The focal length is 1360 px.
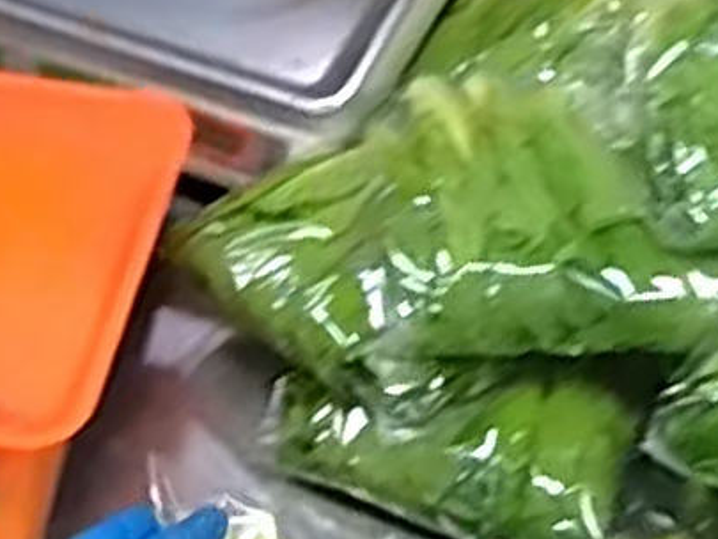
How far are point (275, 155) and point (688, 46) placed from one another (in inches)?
9.88

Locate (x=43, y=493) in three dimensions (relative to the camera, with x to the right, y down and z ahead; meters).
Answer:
(-0.166, 0.118, 0.705)

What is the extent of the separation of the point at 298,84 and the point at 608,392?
0.263m

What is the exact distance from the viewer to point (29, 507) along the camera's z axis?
0.702 m

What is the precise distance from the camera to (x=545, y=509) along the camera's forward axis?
0.689m

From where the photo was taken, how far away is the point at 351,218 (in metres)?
0.754

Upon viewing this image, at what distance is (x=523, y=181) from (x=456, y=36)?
24.4cm

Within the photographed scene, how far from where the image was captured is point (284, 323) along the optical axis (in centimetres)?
73.4

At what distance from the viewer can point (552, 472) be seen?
2.363 feet

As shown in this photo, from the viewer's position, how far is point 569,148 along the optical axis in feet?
2.321

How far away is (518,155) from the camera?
713 millimetres

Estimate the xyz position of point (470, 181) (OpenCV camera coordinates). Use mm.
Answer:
(57, -44, 695)

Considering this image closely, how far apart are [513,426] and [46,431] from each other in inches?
9.59

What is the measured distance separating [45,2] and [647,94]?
1.384 feet

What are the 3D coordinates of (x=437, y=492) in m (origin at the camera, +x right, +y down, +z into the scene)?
(0.041, 0.118, 0.715)

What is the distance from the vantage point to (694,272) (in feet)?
2.239

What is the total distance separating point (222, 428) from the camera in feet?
2.606

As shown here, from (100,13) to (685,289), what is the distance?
1.446 ft
